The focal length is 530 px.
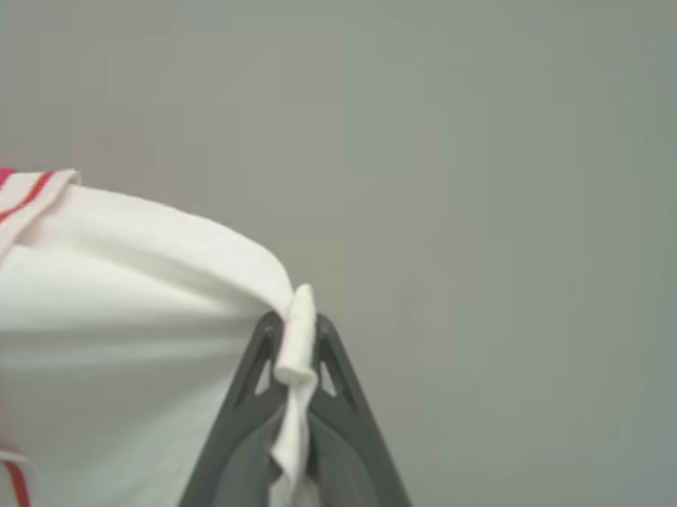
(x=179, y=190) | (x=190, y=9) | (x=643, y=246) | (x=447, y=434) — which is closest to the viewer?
(x=190, y=9)

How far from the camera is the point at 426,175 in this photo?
0.25m

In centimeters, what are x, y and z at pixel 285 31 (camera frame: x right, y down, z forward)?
(-2.3, -9.4, 22.3)

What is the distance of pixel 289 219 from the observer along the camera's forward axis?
0.26 meters

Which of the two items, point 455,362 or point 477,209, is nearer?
point 477,209

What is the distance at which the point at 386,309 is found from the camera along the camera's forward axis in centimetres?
28.0

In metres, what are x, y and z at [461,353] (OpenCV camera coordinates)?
(0.067, 0.056, 0.296)

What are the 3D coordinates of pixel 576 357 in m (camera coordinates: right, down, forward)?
(0.132, 0.059, 0.303)

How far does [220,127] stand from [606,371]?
9.85 inches

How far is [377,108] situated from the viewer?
239 millimetres

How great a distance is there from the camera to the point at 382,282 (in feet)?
0.90

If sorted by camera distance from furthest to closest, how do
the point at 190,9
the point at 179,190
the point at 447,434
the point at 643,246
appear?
1. the point at 447,434
2. the point at 643,246
3. the point at 179,190
4. the point at 190,9

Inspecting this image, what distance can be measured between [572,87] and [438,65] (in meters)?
0.06

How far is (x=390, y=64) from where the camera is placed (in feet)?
0.76

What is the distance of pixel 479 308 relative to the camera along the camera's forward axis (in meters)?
0.28

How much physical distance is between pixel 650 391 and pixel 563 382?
53 mm

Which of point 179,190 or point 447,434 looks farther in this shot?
point 447,434

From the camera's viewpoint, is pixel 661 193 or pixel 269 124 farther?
pixel 661 193

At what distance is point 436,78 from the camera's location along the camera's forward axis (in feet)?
0.78

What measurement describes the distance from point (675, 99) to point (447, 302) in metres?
0.14

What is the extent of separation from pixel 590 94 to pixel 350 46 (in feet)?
0.35

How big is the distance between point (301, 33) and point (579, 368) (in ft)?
0.77

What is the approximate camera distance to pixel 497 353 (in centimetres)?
29.8
